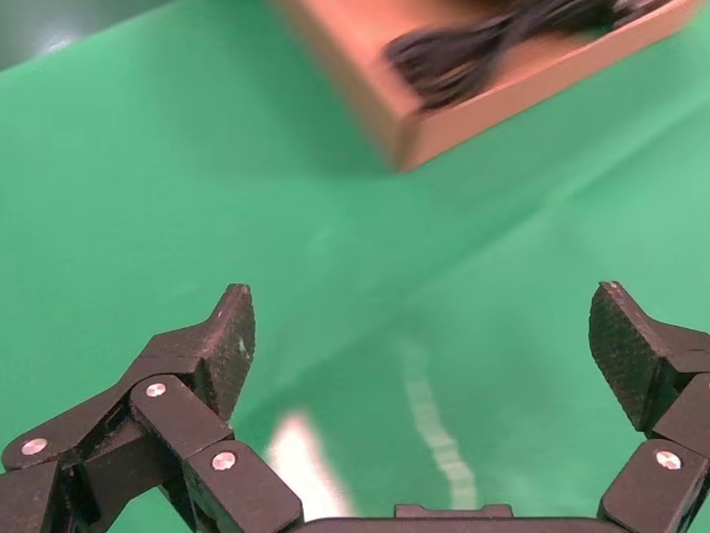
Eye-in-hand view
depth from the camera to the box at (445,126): 11.6 inches
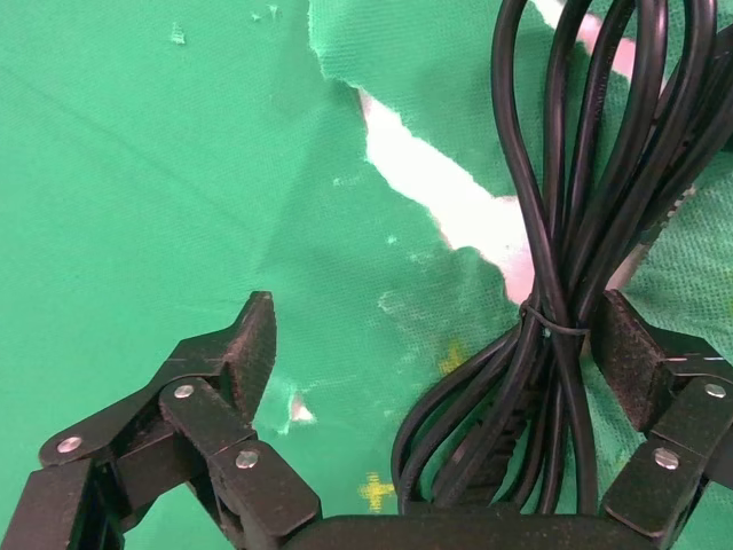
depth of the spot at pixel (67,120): 9.3 inches
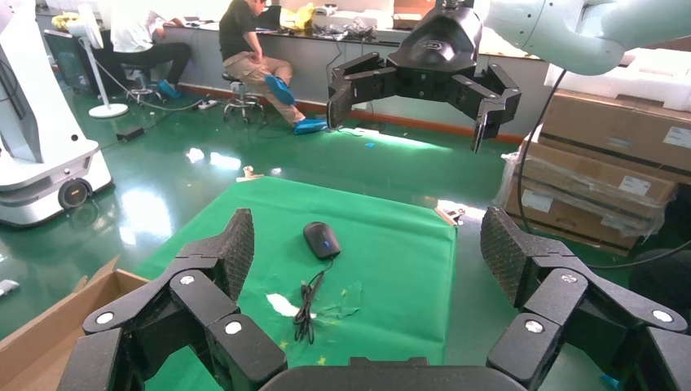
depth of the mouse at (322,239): 28.8 inches
